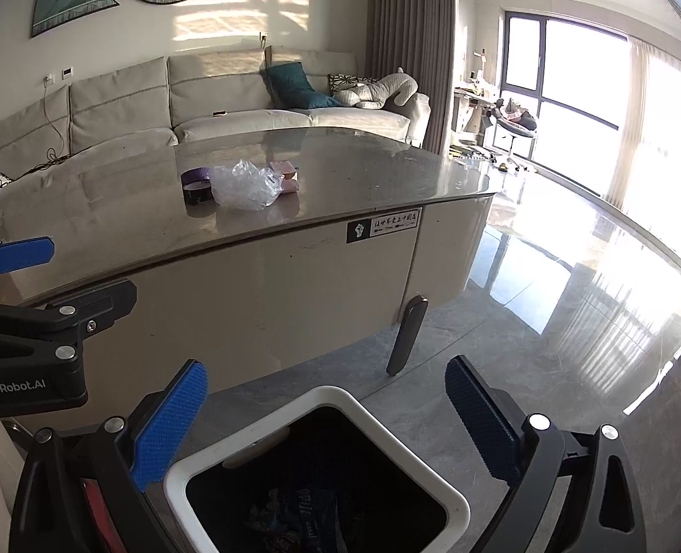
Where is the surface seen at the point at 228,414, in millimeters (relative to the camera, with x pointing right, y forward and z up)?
(-225, 523, -281)

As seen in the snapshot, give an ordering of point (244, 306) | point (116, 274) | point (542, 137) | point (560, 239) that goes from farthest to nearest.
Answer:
point (542, 137) > point (560, 239) > point (244, 306) > point (116, 274)

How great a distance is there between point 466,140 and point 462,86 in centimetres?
77.7

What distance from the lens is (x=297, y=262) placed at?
0.340m

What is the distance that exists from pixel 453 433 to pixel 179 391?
0.596 meters

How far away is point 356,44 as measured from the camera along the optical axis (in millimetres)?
2147

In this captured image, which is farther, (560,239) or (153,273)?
(560,239)

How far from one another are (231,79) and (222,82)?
7.0 centimetres

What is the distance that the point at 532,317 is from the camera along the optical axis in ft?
2.733

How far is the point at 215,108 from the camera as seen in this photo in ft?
5.251

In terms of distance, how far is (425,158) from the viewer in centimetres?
61.7

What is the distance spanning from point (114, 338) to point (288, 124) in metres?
1.477

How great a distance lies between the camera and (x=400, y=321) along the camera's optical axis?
0.539 meters

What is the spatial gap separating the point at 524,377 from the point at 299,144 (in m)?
0.824

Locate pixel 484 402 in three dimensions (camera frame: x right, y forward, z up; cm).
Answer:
(4.5, 7.7, -3.8)

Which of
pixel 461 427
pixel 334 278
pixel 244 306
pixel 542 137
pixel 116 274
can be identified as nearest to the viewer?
pixel 116 274

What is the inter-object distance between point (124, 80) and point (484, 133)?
12.406ft

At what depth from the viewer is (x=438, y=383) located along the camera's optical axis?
0.627 meters

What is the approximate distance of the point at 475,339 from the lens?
0.747 metres

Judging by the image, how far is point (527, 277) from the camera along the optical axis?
1036mm

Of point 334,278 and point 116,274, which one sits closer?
point 116,274

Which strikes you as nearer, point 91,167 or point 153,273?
point 153,273

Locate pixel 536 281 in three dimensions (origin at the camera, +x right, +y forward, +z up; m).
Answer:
(0.810, 1.018, -0.017)
